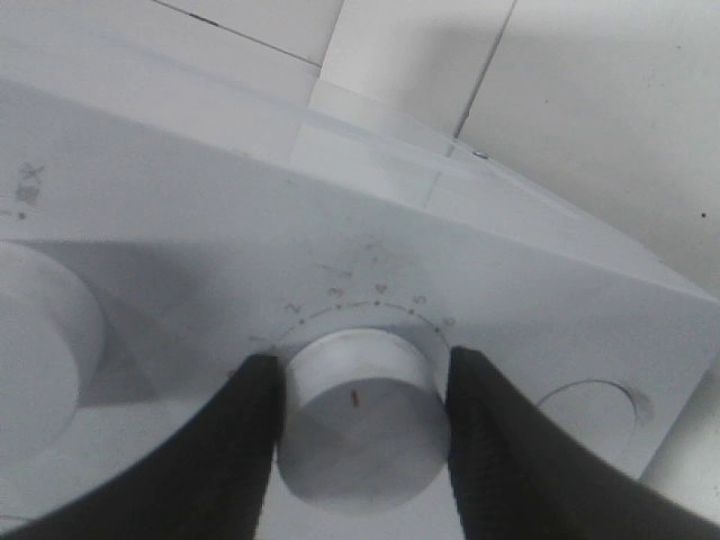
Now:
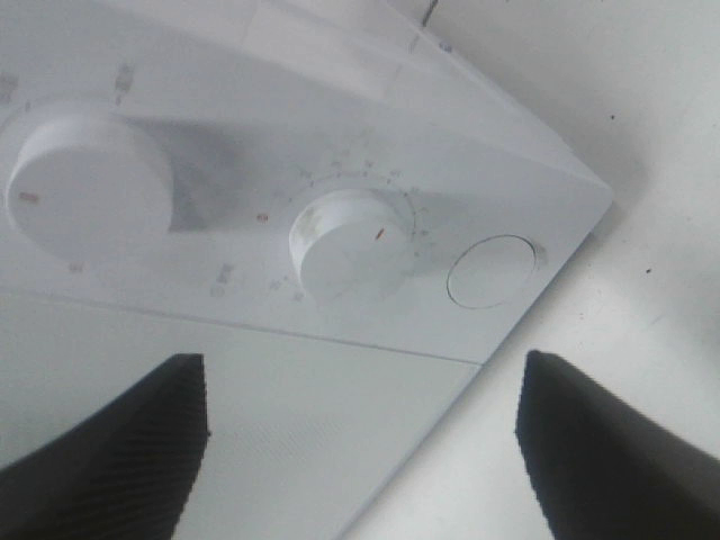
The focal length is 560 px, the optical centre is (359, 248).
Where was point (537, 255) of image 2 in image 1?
[637, 407]
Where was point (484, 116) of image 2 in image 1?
[534, 223]
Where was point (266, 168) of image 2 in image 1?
[235, 303]
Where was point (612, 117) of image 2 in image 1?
[702, 215]
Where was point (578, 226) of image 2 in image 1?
[691, 361]
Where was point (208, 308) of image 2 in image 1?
hidden
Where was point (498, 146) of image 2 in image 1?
[561, 255]
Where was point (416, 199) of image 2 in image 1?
[454, 335]
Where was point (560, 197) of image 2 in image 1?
[659, 321]
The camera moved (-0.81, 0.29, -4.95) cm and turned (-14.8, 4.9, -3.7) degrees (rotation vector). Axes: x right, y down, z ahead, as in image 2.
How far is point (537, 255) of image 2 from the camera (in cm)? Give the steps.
Same point in image 1: (637, 407)
Lens distortion: small
Corrected for the turn = (637, 407) rotated by (14.8, -4.9, 3.7) degrees = (564, 270)
Parallax in x = 564 − 537 = 27 px
Pixels from centre = 564 − 359 = 205 px
Depth = (focal length × move right − pixels from centre × move ahead) ÷ parallax = (560 × (-0.81) − 205 × (-4.95)) ÷ 27 = (-453.6 − (-1014.75)) ÷ 27 = 561.15 ÷ 27 = 20.8 cm
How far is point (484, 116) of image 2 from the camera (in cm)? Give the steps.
Same point in image 1: (534, 223)
Lens distortion: small
Corrected for the turn = (534, 223) rotated by (14.8, -4.9, 3.7) degrees = (495, 86)
Parallax in y = 86 − 116 = -30 px
Pixels from centre = 86 − 248 = -162 px
Depth = (focal length × move down − pixels from centre × move ahead) ÷ parallax = (560 × 0.29 − (-162) × (-4.95)) ÷ (-30) = (162.4 − 801.9) ÷ (-30) = -639.5 ÷ (-30) = 21.3 cm
